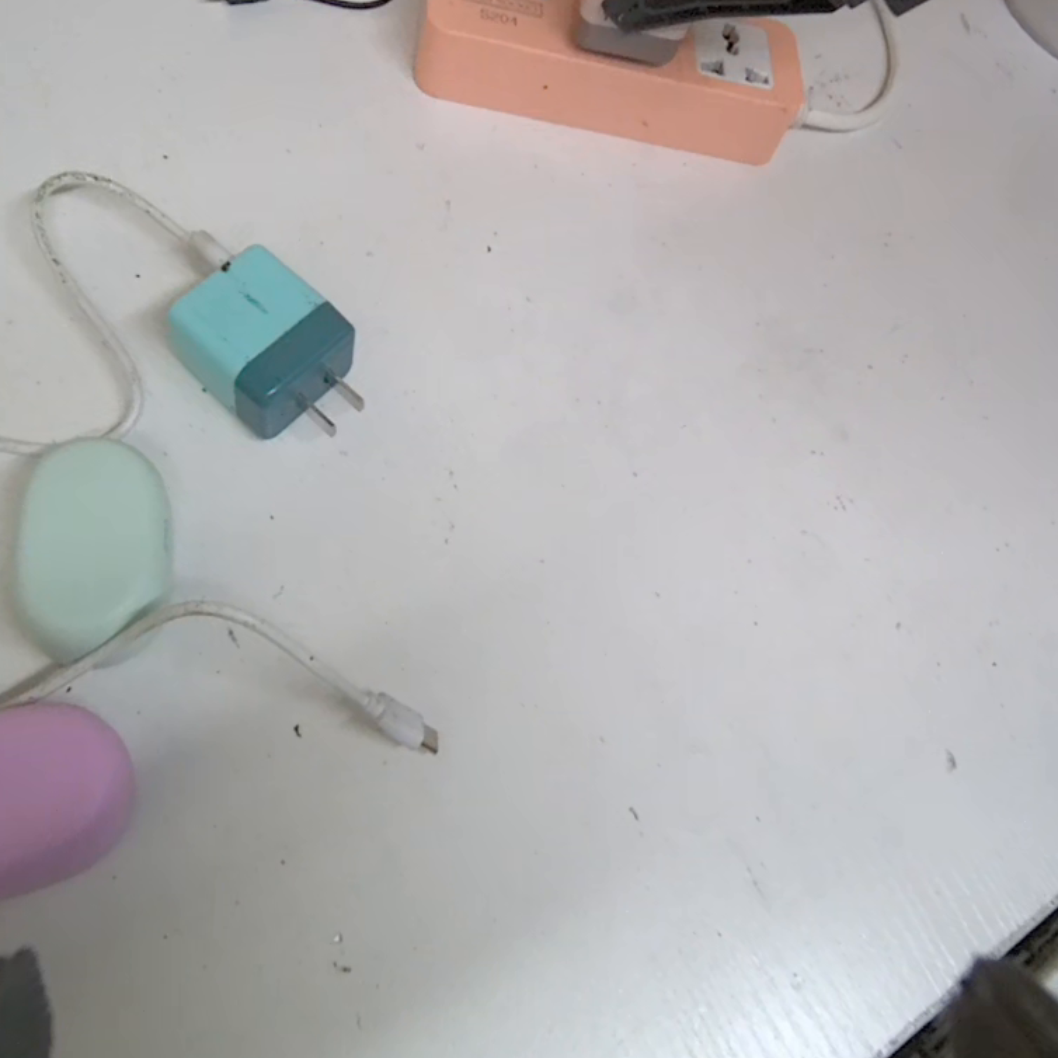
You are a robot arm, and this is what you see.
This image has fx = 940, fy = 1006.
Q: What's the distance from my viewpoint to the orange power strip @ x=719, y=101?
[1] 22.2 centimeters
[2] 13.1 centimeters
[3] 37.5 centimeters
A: 3
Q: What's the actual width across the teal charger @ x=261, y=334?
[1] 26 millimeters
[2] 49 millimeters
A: 2
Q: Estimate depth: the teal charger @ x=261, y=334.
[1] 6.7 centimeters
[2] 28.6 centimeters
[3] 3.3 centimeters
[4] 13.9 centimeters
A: 2
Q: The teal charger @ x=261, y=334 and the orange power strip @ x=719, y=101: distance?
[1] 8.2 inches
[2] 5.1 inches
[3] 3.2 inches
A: 1
